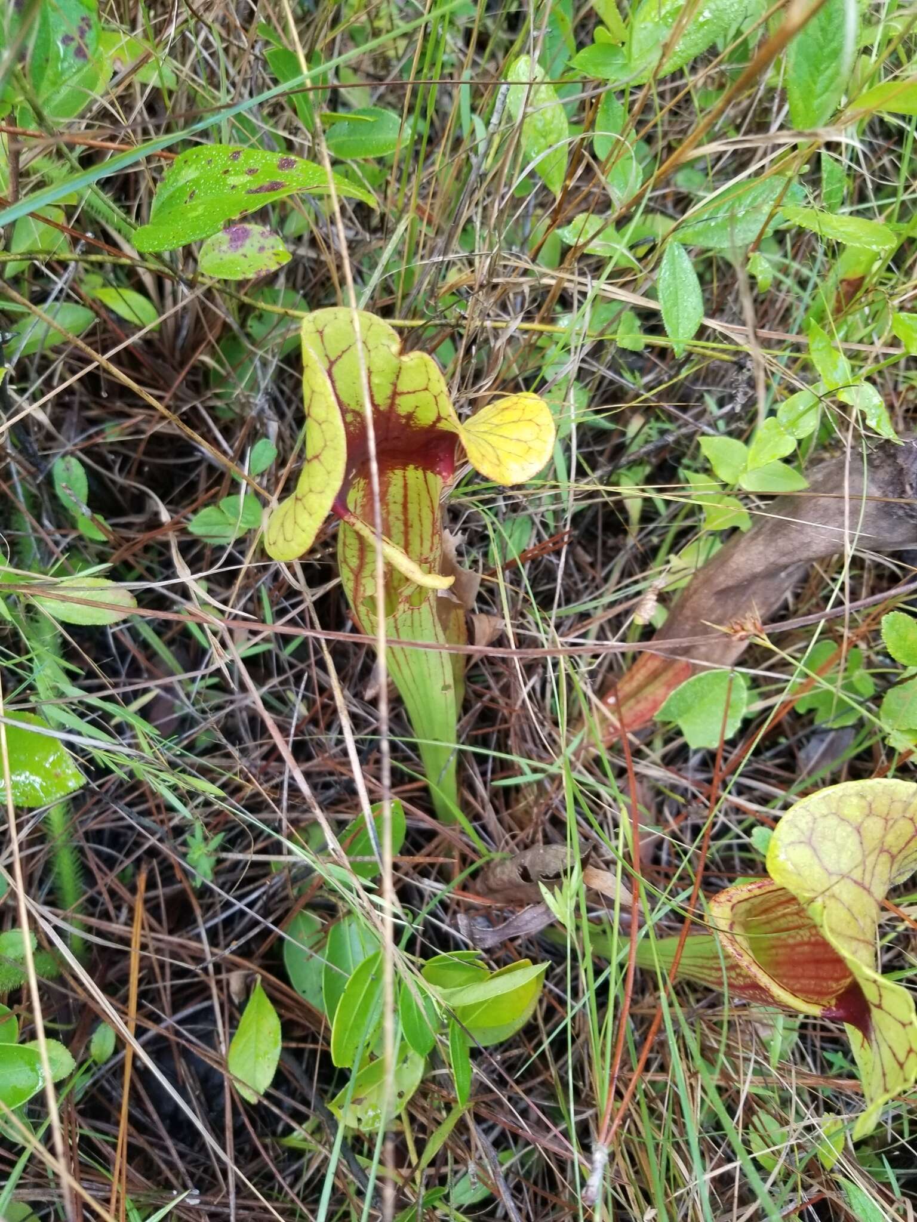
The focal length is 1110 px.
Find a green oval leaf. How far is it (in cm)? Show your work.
Position in the image: (226, 191)
Endpoints: (136, 233), (356, 184)
Size in pixels = √((356 - 136)² + (233 - 184)²) = 225 px
Real size ≈ 6.6 cm
Distance = focal length · real size / size in pixels = 1110 · 6.6 / 225 = 32.6 cm
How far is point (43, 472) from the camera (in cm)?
41.3
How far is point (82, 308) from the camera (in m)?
0.408
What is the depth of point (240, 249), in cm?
35.5
